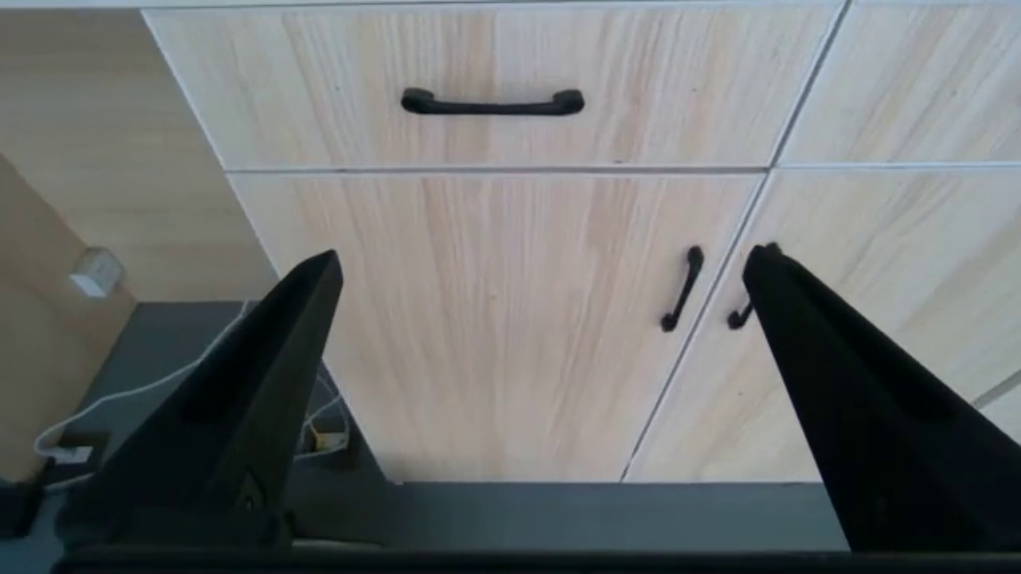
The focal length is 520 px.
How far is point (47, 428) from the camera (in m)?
1.132
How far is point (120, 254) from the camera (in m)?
1.227
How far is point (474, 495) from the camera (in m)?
1.082
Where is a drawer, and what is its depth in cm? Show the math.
Position in the image: (686, 72)
Opposite edges: (186, 89), (803, 83)
Apparent size = √((803 - 186)² + (89 - 83)²) = 617 px
Actual size ≈ 38.2 cm
Depth = focal length × actual size / apparent size = 520 × 38.2 / 617 = 32.2 cm
